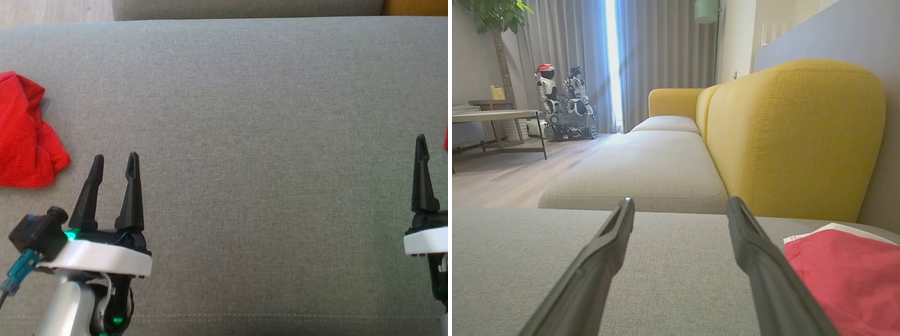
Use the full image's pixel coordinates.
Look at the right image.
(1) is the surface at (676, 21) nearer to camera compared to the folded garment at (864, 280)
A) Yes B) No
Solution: B
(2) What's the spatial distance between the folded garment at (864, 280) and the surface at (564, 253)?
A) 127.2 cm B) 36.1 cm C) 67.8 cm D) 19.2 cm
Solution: B
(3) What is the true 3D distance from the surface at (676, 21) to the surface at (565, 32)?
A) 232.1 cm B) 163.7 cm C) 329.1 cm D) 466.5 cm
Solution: B
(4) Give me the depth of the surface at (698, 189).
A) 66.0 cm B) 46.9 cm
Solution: A
